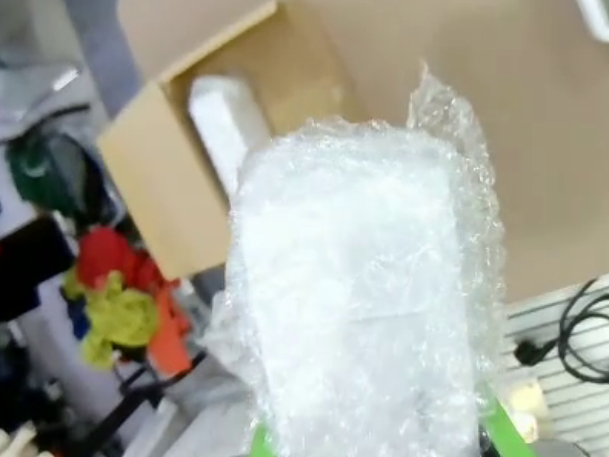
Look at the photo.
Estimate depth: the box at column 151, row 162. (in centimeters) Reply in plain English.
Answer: Looking through the camera, the box at column 151, row 162 is about 71.3 cm away.
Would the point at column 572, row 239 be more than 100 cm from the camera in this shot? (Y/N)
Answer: N
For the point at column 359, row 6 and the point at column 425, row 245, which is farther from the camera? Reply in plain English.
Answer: For the point at column 359, row 6 versus the point at column 425, row 245, the deeper object is the point at column 359, row 6.
